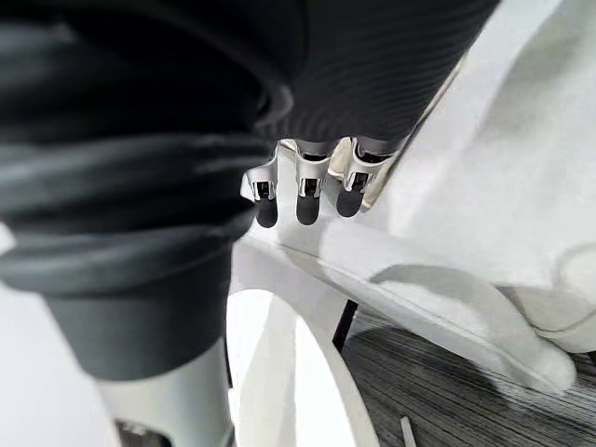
The distance from the camera to the surface at (x=396, y=58) is six centimetres.
Comparing how far the surface at (x=401, y=169) and the surface at (x=165, y=193) are from the camera, the farther is the surface at (x=401, y=169).
Looking at the surface at (x=162, y=422) and the surface at (x=444, y=426), the one further back is the surface at (x=444, y=426).
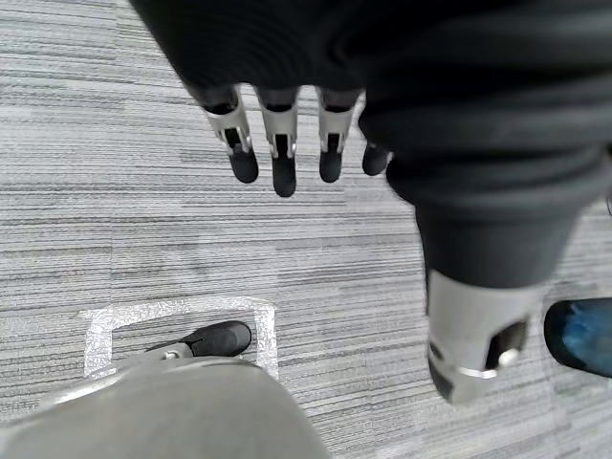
The distance from the camera to the surface at (x=16, y=432) is fourteen centimetres.
Comparing how far the surface at (x=409, y=219) and the surface at (x=174, y=181) are from the camera, the farther is the surface at (x=409, y=219).
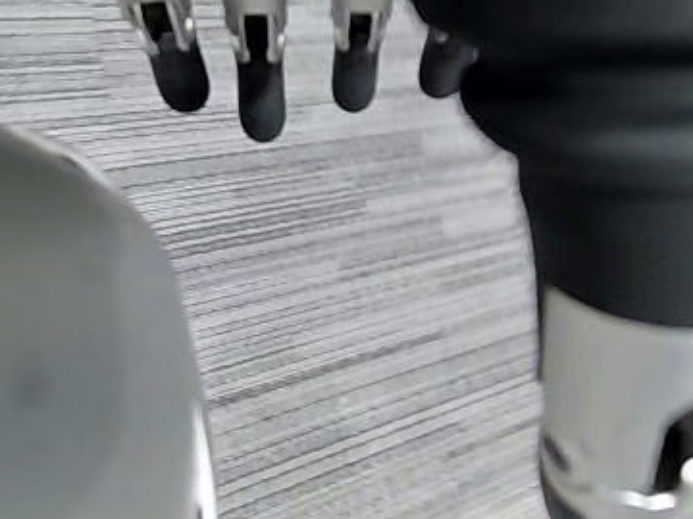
The distance from the camera to the surface at (x=247, y=504) is fifty-eight centimetres.
Comparing how far the surface at (x=0, y=279) and the surface at (x=620, y=410) are from the camera, the farther is the surface at (x=0, y=279).
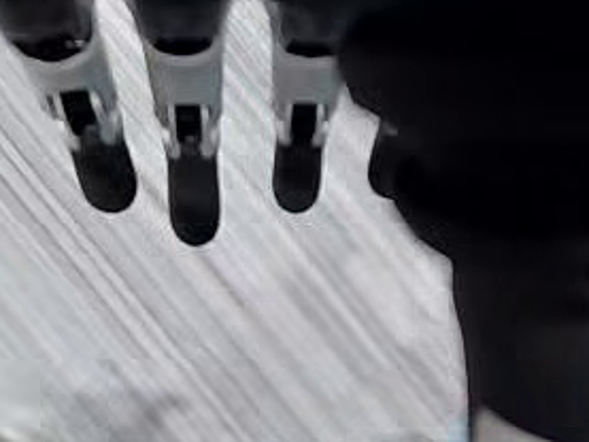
The distance from the camera to the surface at (x=79, y=37) is thirteen centimetres.
Comparing how far the surface at (x=349, y=92) and the surface at (x=424, y=347) are from the camera, the farther is the surface at (x=424, y=347).
